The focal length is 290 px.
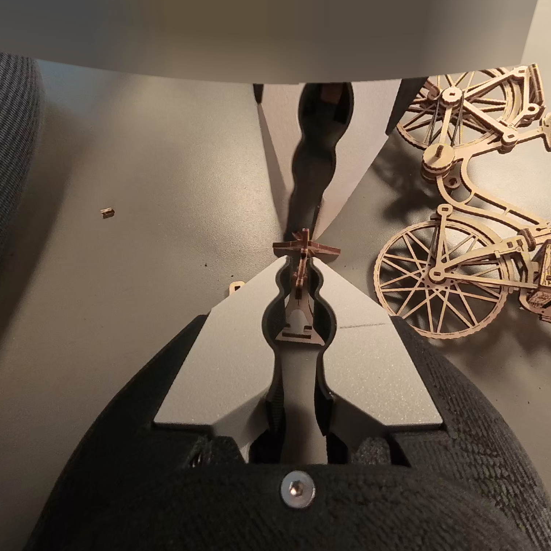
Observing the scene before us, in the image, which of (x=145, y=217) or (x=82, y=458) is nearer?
(x=82, y=458)

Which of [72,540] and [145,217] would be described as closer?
[72,540]

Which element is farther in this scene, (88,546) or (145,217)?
(145,217)

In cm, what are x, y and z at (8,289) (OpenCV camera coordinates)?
(-14.8, 0.8, 17.9)

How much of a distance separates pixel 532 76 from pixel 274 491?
0.782 ft

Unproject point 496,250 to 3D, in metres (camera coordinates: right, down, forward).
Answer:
(0.114, -0.012, 0.141)

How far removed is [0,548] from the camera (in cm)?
12.7

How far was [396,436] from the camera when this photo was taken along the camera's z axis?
59 mm

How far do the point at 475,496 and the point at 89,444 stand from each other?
75mm

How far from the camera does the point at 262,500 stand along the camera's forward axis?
48 millimetres

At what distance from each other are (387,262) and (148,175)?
0.545 feet

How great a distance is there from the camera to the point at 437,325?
149 millimetres

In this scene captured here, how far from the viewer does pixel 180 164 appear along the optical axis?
211mm

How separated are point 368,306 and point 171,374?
0.064m

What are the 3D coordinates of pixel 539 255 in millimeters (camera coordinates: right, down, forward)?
(131, -10, 134)

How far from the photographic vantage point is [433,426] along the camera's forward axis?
60 millimetres

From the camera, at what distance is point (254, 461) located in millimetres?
132

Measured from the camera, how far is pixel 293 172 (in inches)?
6.15

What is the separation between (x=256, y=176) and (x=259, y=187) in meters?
0.010

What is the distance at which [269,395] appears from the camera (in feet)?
0.231

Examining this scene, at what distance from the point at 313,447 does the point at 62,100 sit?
0.301m
